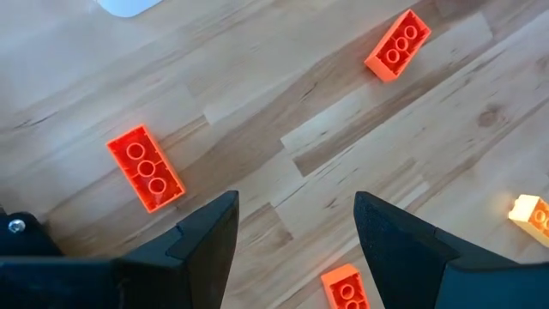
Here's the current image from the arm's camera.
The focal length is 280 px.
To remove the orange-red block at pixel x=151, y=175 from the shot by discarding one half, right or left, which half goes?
Left.
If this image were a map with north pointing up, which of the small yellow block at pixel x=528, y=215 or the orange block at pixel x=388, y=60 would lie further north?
The orange block.
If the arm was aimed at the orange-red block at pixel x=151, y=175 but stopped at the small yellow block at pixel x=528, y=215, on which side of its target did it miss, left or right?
Right.
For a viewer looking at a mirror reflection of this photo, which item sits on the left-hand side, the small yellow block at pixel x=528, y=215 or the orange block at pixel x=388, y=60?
The small yellow block.
